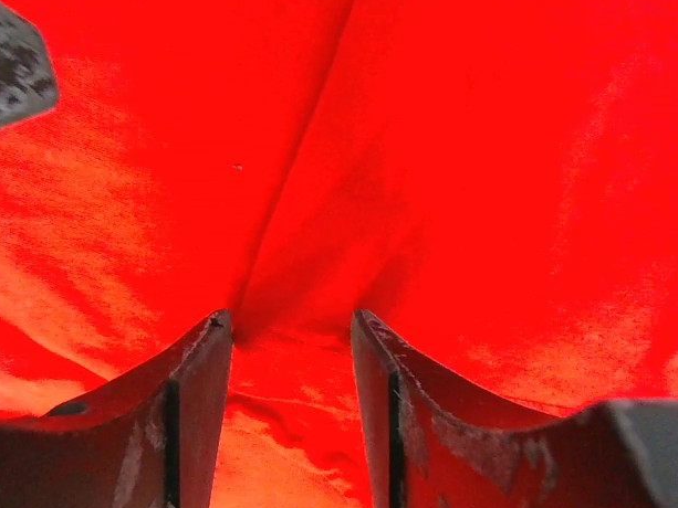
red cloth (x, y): (483, 155)
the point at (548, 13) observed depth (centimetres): 12.1
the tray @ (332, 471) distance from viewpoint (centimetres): no tray visible
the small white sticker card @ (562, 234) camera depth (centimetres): can't see any small white sticker card
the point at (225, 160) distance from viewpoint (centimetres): 13.3
